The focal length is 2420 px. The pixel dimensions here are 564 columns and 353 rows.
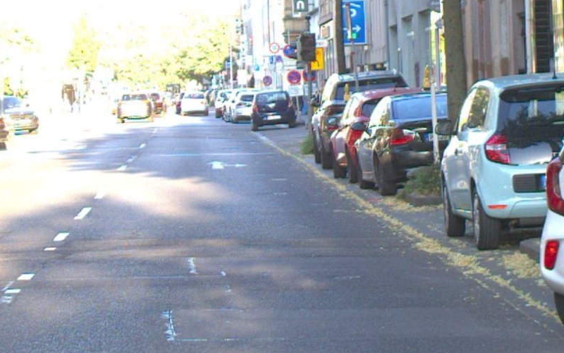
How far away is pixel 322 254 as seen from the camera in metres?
22.4

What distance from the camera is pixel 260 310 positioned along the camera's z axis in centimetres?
1677

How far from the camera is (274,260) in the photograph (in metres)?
21.7

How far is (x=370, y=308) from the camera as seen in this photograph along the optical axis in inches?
667

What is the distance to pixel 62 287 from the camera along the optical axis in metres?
18.9

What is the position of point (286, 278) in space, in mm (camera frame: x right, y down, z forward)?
(37, 808, 19304)

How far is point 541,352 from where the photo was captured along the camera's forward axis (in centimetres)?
1400

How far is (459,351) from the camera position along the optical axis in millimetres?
14233

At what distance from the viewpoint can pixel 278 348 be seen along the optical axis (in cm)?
1445

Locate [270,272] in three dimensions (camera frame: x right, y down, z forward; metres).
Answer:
(-0.10, 0.79, 20.23)

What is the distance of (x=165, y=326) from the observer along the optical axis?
15670 millimetres
